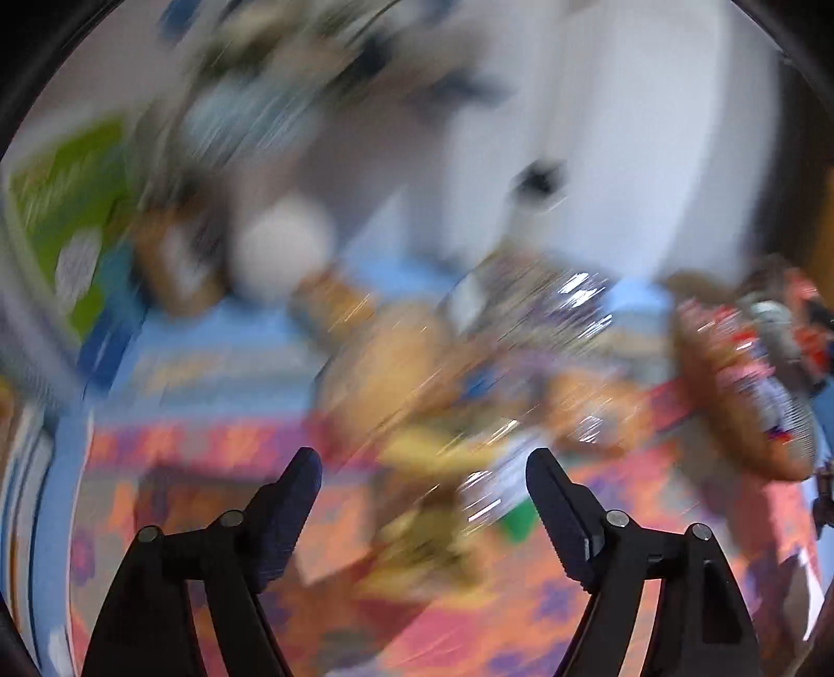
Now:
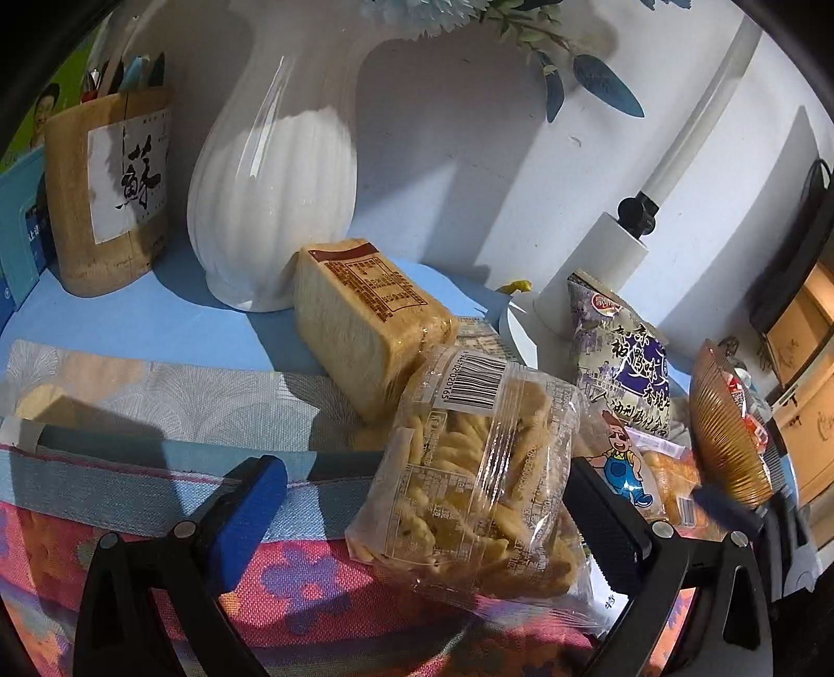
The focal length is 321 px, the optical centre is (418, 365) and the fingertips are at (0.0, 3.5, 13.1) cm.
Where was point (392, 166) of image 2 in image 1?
[354, 206]
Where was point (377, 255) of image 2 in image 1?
[334, 279]
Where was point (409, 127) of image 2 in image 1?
[354, 180]
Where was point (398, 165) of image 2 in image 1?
[358, 204]
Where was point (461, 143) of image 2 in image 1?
[396, 175]
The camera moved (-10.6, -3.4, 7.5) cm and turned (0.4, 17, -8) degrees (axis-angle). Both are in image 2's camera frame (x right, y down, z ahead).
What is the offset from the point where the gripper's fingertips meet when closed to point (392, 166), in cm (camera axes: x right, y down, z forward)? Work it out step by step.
In image 1: (354, 206)
Lens distortion: noticeable, but triangulation still works here
Without the rotation = (354, 206) rotated by (-0.4, -17, 8) degrees = (273, 178)
Parallax in x = 273 - 392 = -119 px
Pixels from centre = 273 - 418 = -145 px
Depth = (focal length · move right - pixels from centre · move ahead) / parallax = (321 · (-10.6) - (-145) · 7.5) / (-119) = (-3402.6 - (-1087.5)) / (-119) = -2315.1 / (-119) = 19.5 cm
Right of the camera ≈ -1.8 cm
Down from the camera ≈ -14.1 cm
Offset = (right, down, depth) - fingertips = (-1.8, -14.1, 19.5) - (0.0, 3.5, 13.1) = (-1.8, -17.6, 6.4) cm
Between the fingers? no
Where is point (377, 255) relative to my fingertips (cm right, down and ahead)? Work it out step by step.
In image 1: (334, 279)
Lens distortion: small
Without the rotation = (334, 279) rotated by (-0.4, -17, 8) degrees = (236, 251)
Parallax in x = 236 - 377 = -141 px
Pixels from centre = 236 - 418 = -182 px
Depth = (focal length · move right - pixels from centre · move ahead) / parallax = (321 · (-10.6) - (-182) · 7.5) / (-141) = (-3402.6 - (-1365)) / (-141) = -2037.6 / (-141) = 14.5 cm
Right of the camera ≈ -2.0 cm
Down from the camera ≈ -5.2 cm
Offset = (right, down, depth) - fingertips = (-2.0, -5.2, 14.5) - (0.0, 3.5, 13.1) = (-2.0, -8.7, 1.4) cm
Between the fingers? no
